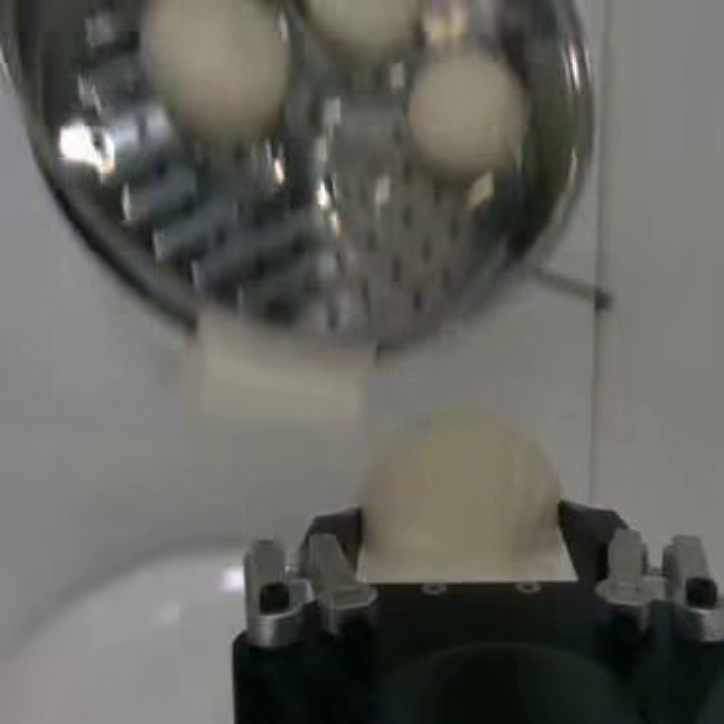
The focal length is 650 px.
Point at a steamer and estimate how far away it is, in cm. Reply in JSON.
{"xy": [294, 180], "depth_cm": 37.7}
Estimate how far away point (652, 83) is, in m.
0.620
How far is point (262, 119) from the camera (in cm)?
35.4
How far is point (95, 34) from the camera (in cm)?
34.1
